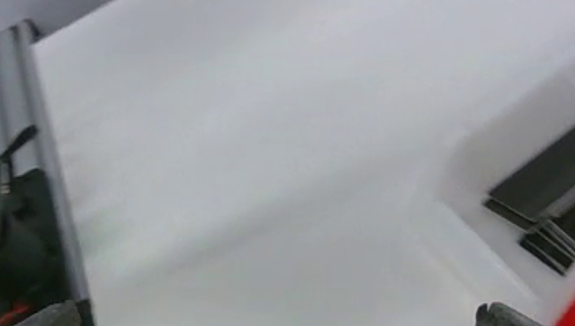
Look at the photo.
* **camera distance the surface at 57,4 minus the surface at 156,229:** 209 mm
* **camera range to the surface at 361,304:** 470 mm
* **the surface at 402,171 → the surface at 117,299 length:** 237 mm
